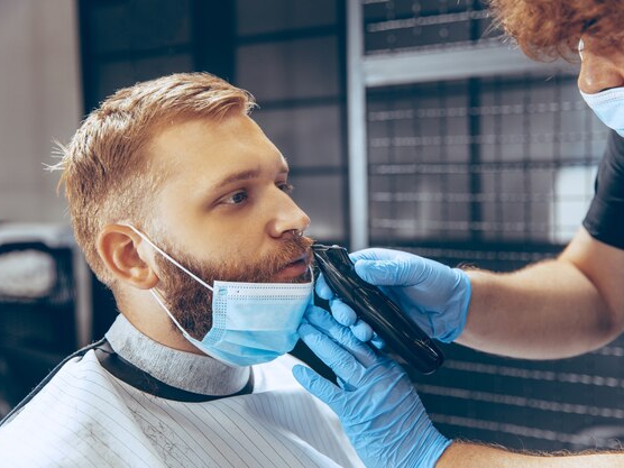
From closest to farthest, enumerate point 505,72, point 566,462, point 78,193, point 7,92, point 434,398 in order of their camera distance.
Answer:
point 566,462 < point 78,193 < point 505,72 < point 434,398 < point 7,92

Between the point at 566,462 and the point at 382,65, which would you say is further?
the point at 382,65

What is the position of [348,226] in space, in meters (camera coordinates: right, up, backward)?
(0.22, 0.05, -4.19)

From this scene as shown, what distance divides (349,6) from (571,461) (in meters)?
2.17

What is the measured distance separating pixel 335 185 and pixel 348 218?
32cm

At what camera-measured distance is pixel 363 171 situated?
2.86 meters

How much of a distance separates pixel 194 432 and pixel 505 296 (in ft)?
2.62

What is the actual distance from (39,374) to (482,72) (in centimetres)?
290

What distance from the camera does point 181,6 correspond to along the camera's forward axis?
423 cm

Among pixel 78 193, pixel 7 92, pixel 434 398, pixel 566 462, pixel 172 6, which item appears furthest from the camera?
pixel 7 92

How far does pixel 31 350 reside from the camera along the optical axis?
3.96 m

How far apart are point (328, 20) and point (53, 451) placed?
3573 millimetres

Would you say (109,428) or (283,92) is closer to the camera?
(109,428)

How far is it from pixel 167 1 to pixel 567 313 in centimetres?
334

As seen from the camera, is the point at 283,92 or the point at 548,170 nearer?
the point at 548,170

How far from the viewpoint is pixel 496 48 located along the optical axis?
2580mm

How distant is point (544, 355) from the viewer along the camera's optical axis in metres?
1.69

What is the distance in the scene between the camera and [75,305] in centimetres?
411

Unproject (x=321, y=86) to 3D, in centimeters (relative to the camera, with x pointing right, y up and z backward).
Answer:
(6, 94, -435)

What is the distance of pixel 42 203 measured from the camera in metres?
5.13

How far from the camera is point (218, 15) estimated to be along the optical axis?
14.2 feet

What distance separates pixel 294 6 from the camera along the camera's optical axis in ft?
14.0

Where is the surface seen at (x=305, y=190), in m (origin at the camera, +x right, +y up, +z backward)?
(-0.04, 0.29, -4.48)
